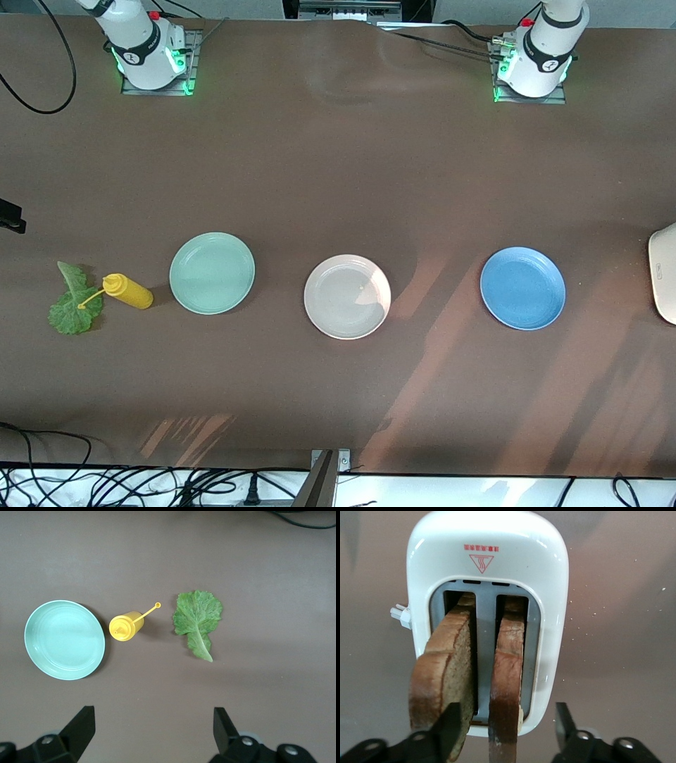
Query: With depth held fixed, what translation aligns the gripper with the toaster at 488,548, in inches? No need to be exact. Tell me briefly.
Result: Move 1 inch to the left and 5 inches up.
